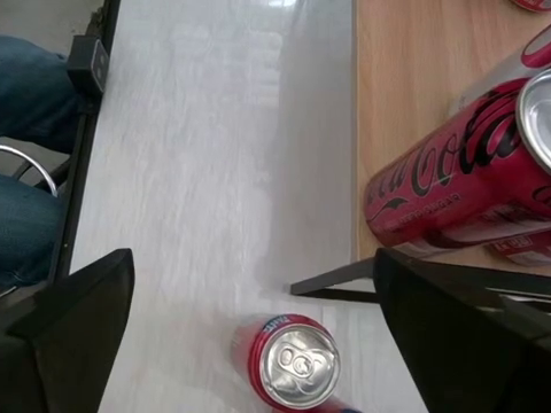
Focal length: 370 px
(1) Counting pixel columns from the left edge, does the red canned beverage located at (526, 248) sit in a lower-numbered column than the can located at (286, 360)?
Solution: no
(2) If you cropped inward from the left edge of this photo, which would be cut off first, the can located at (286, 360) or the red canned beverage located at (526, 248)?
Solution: the can
